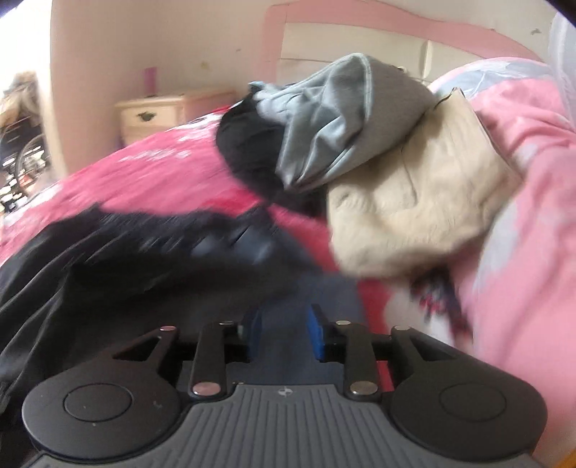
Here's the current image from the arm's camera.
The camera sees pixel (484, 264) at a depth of 6.9 inches.
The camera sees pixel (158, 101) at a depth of 38.3 inches.
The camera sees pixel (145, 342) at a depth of 2.9 inches.
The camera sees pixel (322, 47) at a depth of 34.9 inches.
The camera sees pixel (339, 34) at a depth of 32.5 inches.
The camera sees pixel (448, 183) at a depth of 8.6 inches.
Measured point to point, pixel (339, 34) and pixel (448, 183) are 40.2 inches apart.
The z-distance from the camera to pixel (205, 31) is 41.9 inches.
